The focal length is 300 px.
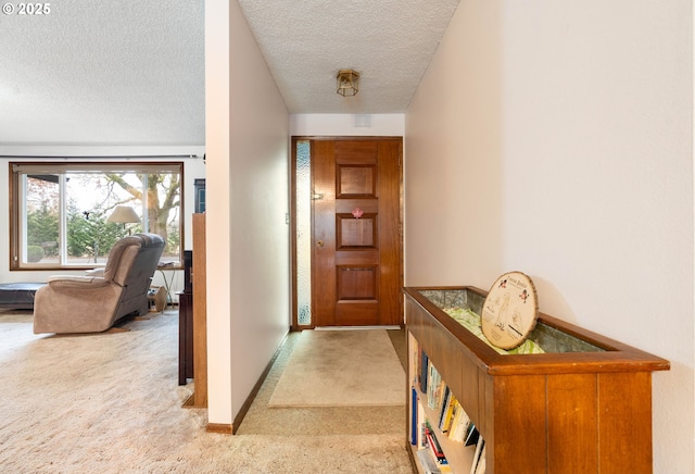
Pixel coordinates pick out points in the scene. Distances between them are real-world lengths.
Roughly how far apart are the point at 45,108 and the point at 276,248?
113 inches

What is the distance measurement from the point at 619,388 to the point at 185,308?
81.2 inches

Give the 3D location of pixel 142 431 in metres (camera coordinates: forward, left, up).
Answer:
(1.52, 1.03, -0.98)

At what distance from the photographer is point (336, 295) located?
3.16 meters

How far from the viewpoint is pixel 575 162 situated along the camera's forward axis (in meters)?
0.77

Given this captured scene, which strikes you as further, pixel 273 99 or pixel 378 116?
pixel 378 116

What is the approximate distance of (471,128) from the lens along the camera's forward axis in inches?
54.1

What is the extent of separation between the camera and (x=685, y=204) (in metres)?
0.53

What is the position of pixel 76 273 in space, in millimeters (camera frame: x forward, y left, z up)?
(4156, 3748, -503)

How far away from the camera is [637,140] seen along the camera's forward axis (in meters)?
0.61

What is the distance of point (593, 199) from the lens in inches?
28.2

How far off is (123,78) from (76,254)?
318 cm

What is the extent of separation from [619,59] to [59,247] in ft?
19.6

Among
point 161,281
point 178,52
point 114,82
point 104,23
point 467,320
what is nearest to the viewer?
point 467,320

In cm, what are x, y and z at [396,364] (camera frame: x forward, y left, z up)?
(226, -37, -96)

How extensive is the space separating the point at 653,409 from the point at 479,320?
49cm

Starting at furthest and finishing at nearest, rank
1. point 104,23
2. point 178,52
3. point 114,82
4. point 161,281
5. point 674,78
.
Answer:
1. point 161,281
2. point 114,82
3. point 178,52
4. point 104,23
5. point 674,78

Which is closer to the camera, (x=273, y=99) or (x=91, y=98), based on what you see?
(x=273, y=99)

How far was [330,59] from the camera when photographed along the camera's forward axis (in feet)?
6.98

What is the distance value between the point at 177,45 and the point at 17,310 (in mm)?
4203

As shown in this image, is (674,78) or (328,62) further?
(328,62)

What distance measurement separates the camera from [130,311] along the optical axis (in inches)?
131

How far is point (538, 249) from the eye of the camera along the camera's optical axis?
928 millimetres
